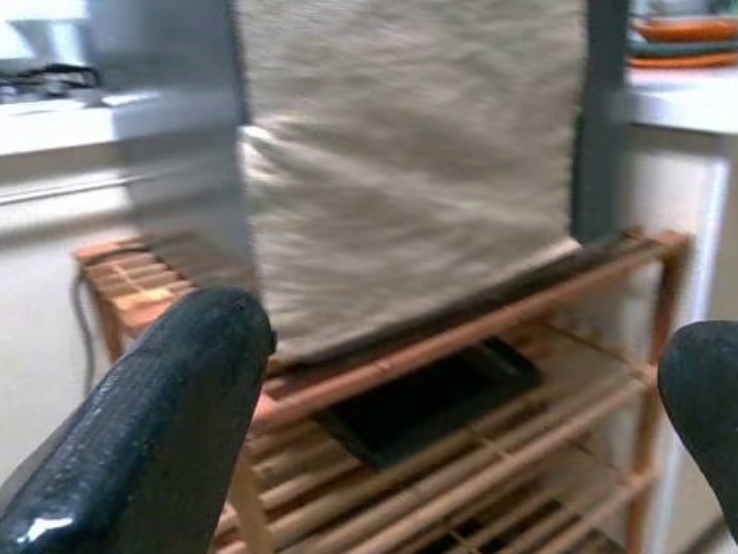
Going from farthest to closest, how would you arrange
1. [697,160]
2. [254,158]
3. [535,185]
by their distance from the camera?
[697,160]
[535,185]
[254,158]

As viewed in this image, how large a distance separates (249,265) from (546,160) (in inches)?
10.68

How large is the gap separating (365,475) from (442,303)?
24.6 centimetres

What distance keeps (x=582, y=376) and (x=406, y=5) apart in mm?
562

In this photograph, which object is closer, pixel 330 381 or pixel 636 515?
pixel 330 381

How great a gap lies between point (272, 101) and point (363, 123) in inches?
2.53

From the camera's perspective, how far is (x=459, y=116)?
18.76 inches

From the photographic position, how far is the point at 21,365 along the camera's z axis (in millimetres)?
810

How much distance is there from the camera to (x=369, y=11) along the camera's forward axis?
0.417 meters

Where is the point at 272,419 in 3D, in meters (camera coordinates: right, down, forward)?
(-0.069, 0.100, 0.450)

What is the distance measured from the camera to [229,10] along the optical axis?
15.48 inches

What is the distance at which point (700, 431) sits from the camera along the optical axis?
8.8 centimetres

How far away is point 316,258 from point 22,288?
50.3cm

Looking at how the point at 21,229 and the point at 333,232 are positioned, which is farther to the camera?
the point at 21,229

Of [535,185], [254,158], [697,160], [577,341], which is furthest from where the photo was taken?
[577,341]

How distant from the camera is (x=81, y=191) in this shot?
0.796 meters

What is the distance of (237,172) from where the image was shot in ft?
1.459

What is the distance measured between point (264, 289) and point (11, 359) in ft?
1.682

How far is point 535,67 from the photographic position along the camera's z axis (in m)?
0.504

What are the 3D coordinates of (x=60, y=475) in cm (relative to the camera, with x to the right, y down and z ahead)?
(-2.8, 1.8, 6.0)

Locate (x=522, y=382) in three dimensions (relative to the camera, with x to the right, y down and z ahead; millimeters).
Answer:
(184, 128, 753)

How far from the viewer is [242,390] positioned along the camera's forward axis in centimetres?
9.3

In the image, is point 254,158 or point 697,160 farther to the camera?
point 697,160
